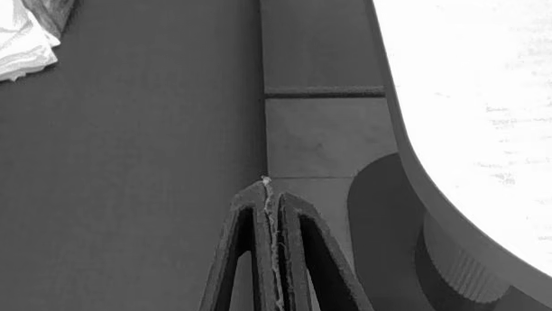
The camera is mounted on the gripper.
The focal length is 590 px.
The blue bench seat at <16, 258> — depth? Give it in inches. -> About 26.1 inches from the camera.
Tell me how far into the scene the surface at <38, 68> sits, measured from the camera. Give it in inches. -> The depth is 36.8 inches.
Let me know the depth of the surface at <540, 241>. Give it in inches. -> Roughly 13.0 inches.
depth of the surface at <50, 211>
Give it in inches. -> About 28.3 inches.
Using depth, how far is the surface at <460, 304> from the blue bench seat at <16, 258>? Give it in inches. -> Around 29.8 inches, point to point.
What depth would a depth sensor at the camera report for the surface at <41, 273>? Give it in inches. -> Looks like 25.4 inches.
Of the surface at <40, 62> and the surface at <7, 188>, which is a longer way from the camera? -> The surface at <40, 62> is the farther one.
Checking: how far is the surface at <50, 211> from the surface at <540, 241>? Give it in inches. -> 22.7 inches
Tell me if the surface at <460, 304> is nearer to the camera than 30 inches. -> nope
